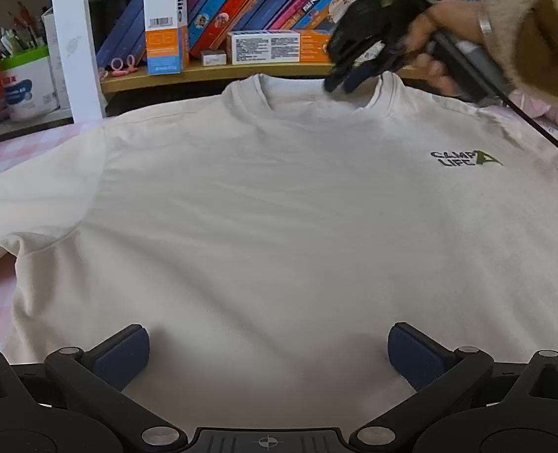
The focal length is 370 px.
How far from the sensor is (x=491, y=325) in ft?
0.51

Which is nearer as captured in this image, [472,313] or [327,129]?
[472,313]

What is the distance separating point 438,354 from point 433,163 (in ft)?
0.75

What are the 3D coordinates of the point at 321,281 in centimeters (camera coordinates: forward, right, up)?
(18.1, 2.1, -2.7)

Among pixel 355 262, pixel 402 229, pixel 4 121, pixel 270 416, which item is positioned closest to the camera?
pixel 270 416

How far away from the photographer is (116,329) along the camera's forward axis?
0.493ft

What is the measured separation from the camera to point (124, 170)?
277mm

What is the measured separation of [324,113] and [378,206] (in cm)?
18.1

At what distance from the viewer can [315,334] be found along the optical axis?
154 mm

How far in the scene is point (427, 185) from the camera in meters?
0.26

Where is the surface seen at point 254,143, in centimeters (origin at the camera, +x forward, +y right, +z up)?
(31.5, -2.1, 7.2)

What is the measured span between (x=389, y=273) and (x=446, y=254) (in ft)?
0.14

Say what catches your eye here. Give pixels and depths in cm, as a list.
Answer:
- cream T-shirt (269, 215): 22.7 cm
- white shelf post (64, 9): 30.9 cm

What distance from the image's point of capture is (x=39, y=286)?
0.525 ft

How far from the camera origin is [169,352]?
0.469 feet

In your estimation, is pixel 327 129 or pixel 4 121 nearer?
pixel 327 129

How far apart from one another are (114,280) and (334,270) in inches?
4.45

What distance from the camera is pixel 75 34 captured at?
0.33 m
